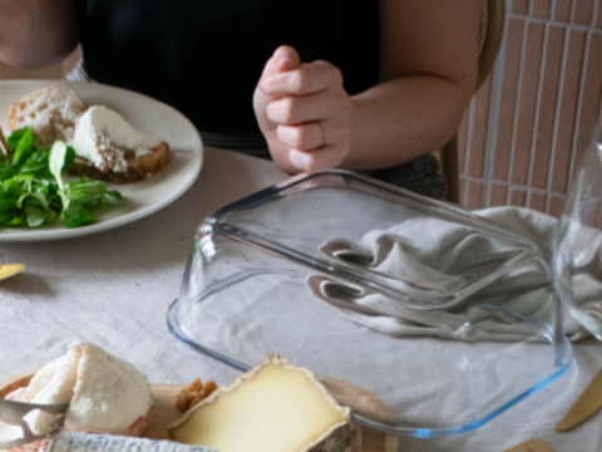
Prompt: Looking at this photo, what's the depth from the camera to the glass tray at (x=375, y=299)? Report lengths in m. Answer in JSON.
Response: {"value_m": 1.055}

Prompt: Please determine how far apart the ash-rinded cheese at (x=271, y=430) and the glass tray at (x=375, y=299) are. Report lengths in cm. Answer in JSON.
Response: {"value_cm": 16.2}

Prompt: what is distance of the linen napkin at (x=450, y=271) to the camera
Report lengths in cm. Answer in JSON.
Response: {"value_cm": 106.9}

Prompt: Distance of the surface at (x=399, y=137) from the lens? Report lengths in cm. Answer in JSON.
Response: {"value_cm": 131.6}

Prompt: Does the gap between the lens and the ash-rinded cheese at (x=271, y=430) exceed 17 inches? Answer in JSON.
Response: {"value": true}

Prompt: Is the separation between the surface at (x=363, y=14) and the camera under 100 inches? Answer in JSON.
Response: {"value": true}

